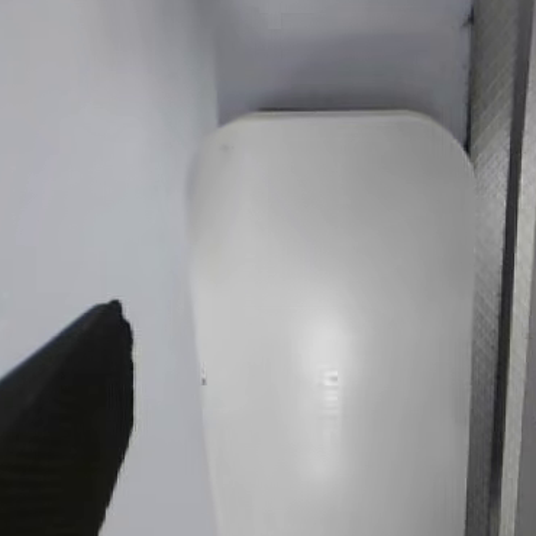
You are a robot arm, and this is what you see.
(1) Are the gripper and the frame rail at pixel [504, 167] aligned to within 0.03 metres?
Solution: No
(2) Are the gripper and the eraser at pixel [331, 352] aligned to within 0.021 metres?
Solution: No
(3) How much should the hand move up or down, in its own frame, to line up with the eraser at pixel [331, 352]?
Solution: Go 4.4 centimetres down.
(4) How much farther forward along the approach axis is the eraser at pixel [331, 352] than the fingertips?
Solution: Approx. 5.6 centimetres.
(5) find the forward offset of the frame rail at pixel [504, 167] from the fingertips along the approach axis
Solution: Roughly 5.9 centimetres ahead of the tips.
